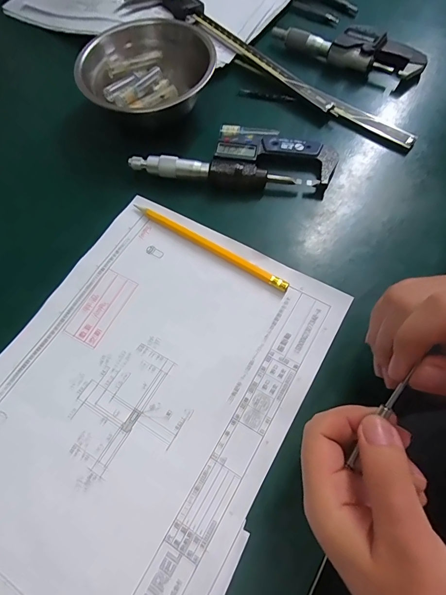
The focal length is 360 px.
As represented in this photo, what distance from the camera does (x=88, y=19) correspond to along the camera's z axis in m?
0.402

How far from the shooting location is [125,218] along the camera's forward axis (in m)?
0.319

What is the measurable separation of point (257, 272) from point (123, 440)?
156mm

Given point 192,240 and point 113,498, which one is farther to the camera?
point 192,240

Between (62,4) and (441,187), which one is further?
(62,4)

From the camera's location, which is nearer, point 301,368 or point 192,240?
point 301,368

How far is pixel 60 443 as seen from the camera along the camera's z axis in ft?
0.801

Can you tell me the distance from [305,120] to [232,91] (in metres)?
0.082

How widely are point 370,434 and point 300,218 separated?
0.194 meters

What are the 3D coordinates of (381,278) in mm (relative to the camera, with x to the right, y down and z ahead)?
(125, -15, 284)

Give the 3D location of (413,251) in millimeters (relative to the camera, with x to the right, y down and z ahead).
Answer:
(155, -38, 293)

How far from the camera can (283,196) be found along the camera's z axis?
12.95 inches

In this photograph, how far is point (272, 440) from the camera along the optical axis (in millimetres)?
242

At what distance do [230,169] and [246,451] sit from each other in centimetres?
22.4

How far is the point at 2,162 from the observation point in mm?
510

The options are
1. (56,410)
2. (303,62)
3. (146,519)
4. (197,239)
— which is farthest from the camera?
(303,62)

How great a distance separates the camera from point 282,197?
1.059 feet

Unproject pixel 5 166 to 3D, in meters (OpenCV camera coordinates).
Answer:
(-0.309, -0.187, 0.513)

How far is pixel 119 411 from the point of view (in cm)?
25.3

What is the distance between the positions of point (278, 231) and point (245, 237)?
2.9 centimetres

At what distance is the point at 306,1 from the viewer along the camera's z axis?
1.342 feet

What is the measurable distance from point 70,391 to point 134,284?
93 mm

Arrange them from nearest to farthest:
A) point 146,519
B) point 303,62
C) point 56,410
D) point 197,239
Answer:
point 146,519 < point 56,410 < point 197,239 < point 303,62
